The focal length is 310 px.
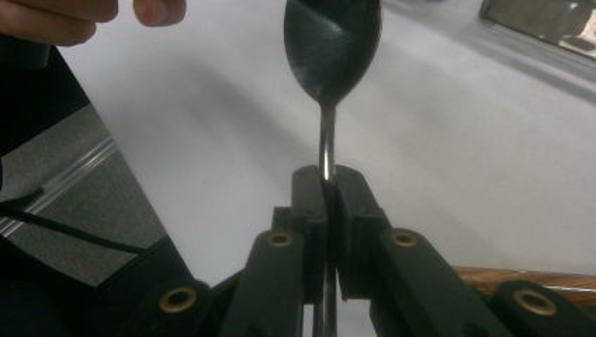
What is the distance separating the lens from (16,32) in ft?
0.472

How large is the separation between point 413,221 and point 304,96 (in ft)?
0.352

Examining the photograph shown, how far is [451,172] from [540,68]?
0.290 ft

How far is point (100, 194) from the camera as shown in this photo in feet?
3.514

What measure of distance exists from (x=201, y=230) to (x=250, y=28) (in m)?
0.173

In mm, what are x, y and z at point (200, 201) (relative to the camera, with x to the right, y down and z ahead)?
(-59, 20, 185)

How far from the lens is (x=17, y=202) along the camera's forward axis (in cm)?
113.6

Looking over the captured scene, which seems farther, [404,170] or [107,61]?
[107,61]

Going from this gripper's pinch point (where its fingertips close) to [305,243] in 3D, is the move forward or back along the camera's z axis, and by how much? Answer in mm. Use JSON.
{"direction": "back", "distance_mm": 36}

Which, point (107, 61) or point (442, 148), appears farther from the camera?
point (107, 61)

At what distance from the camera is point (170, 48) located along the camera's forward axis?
26.5cm

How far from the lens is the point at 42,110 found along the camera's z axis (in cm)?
114.3

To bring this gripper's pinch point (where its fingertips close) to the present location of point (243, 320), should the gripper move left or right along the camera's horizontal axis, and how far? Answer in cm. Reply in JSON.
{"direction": "left", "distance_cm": 1.7}

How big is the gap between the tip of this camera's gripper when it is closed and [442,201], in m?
0.077

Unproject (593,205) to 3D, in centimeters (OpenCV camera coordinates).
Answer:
(13.5, 1.7, 13.8)

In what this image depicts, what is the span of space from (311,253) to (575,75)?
0.194 m

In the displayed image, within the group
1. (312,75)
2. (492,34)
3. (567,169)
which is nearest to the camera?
(312,75)

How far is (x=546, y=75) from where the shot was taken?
0.574ft

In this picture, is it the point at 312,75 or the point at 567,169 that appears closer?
the point at 312,75

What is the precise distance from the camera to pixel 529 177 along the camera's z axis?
0.492 feet

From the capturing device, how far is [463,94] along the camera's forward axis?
18.1 cm

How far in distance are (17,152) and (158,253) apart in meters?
1.394

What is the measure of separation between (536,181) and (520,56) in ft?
0.279

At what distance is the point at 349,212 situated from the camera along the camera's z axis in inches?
3.08

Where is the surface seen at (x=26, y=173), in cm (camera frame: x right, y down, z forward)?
(-107.3, 1.9, 119.8)

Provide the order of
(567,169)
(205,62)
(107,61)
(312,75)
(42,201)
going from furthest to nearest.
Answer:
(42,201) > (107,61) > (205,62) > (567,169) > (312,75)

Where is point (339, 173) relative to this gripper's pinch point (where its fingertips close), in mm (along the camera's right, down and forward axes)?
(5, -5, -8)
